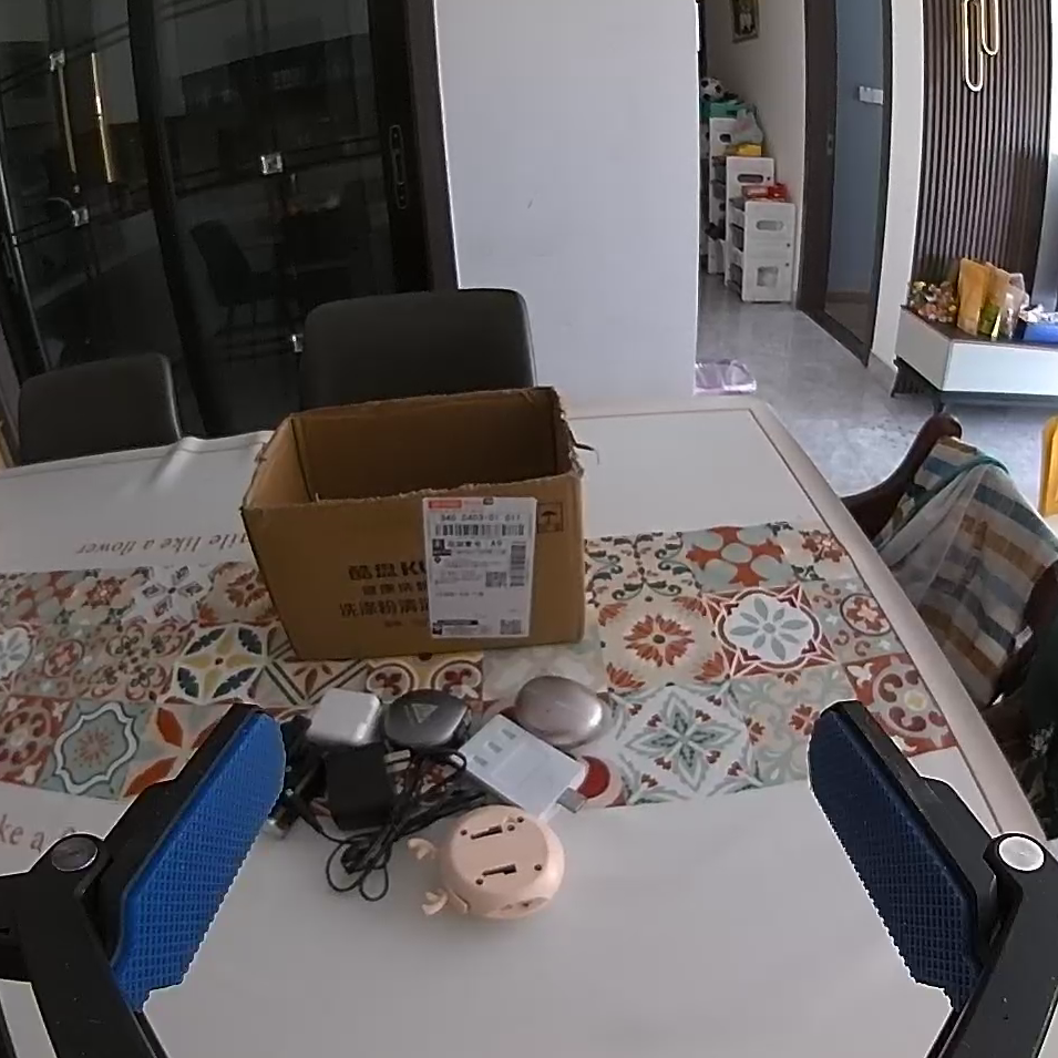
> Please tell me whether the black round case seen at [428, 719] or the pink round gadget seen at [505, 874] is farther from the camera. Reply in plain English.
Comparing the black round case seen at [428, 719] with the pink round gadget seen at [505, 874], the object at greater depth is the black round case.
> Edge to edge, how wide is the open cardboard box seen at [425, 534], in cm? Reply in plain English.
The open cardboard box seen at [425, 534] is roughly 23.2cm across.
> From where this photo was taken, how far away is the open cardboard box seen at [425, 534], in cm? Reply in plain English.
The z-distance from the camera to the open cardboard box seen at [425, 534] is 45.5cm.
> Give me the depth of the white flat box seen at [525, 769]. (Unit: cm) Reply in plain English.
The camera is separated from the white flat box seen at [525, 769] by 41.3cm.
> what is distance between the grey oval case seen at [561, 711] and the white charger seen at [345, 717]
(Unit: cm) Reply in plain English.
The distance separating the grey oval case seen at [561, 711] and the white charger seen at [345, 717] is roughly 14.7cm.
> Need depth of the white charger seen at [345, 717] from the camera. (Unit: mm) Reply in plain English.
From the lens, the white charger seen at [345, 717] is about 439mm away.
